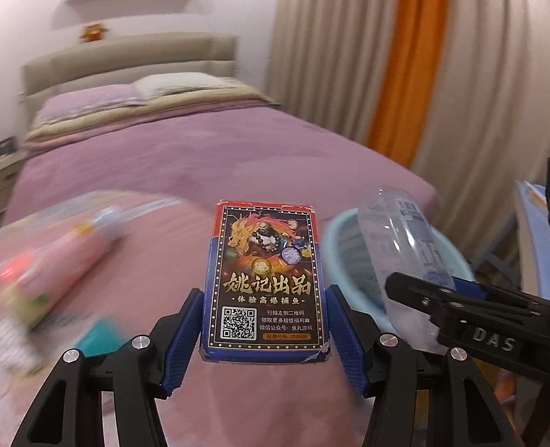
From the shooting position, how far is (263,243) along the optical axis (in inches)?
4.85

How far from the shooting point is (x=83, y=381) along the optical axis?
0.050 metres

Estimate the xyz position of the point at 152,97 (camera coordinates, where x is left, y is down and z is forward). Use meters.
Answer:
(0.760, -0.800, 1.304)

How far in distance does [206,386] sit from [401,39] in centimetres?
203.8

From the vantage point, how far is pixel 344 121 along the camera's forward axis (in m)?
1.935

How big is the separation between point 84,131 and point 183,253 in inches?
52.94

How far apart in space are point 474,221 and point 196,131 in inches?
71.71

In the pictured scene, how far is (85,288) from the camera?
20.0 centimetres

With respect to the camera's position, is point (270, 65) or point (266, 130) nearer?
point (266, 130)

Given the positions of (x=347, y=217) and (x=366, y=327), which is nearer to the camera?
(x=366, y=327)

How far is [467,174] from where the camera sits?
1278mm

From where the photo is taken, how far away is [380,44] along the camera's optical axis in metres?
1.373

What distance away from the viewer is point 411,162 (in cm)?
162.4

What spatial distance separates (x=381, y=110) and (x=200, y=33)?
1.664m

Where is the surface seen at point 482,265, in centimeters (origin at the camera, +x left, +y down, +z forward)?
(-149.8, 28.6, 134.2)

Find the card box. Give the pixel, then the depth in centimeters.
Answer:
[264, 276], 11.3 centimeters

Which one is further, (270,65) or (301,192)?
(270,65)

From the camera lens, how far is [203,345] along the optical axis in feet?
0.302
